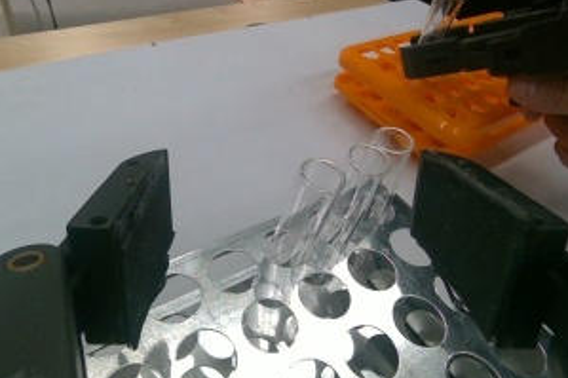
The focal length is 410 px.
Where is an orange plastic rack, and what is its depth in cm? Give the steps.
Location: (453, 111)
Edges: (343, 51), (504, 137)
Size in pixels = sqrt((504 - 343)^2 + (137 - 51)^2) = 183 px
Real size: about 14.3 cm
Depth = focal length * real size / size in pixels = 410 * 14.3 / 183 = 32.0 cm
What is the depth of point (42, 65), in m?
0.358
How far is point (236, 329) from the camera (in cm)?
13.1
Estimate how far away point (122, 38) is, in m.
0.445
